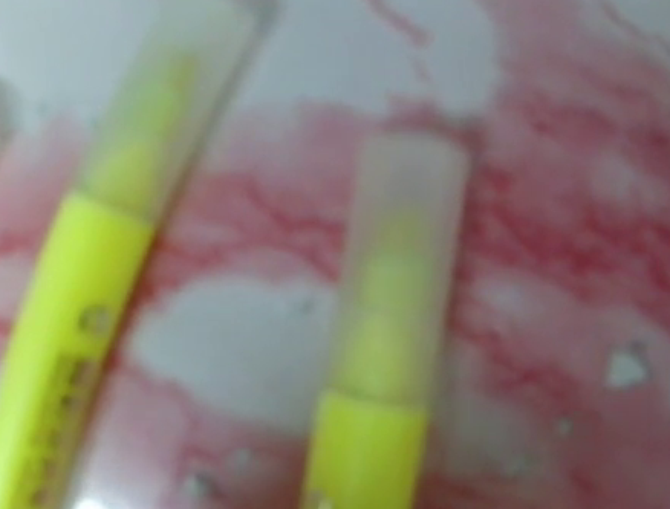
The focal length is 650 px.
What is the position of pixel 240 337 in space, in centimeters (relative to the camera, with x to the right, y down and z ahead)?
(-1.4, 1.2, 9.5)

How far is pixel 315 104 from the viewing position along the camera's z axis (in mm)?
97

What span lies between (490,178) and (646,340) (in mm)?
35

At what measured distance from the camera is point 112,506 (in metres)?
0.095

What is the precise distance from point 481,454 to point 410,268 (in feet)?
0.099

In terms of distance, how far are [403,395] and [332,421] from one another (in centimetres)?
1.0

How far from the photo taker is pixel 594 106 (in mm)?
93

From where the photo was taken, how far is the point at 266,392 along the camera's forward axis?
94 millimetres

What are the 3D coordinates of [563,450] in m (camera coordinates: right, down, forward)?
(0.035, 0.029, 0.089)

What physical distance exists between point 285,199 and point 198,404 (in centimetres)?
3.4

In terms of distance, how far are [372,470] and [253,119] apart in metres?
0.055

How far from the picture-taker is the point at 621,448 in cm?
8.8

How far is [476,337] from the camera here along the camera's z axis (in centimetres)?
9.2

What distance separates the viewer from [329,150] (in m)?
0.096

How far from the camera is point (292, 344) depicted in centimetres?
9.4

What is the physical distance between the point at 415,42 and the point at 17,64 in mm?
71

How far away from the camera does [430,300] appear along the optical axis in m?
0.089

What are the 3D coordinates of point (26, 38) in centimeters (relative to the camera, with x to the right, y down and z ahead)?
(-5.8, -4.1, 10.3)
